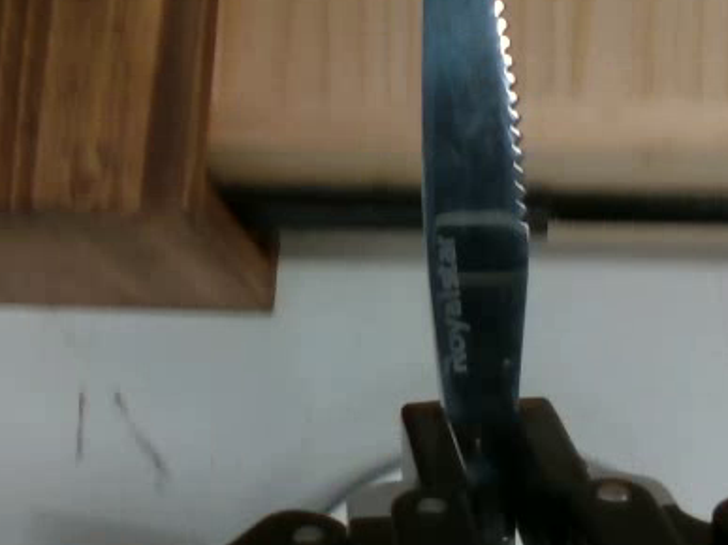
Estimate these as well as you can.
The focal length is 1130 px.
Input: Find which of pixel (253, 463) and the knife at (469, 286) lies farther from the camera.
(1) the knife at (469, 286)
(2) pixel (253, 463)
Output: 2
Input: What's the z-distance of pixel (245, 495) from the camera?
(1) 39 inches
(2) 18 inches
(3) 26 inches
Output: 2
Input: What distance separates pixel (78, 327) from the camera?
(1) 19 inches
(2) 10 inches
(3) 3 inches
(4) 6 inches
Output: 1
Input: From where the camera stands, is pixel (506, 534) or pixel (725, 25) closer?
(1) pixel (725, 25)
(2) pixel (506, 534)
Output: 2
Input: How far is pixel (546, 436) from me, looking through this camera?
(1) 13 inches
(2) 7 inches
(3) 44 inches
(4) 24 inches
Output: 2
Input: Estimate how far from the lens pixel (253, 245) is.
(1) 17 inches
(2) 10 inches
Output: 1
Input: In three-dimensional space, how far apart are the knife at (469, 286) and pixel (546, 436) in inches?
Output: 1 inch
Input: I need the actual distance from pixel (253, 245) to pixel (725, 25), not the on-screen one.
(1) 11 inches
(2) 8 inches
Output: 2
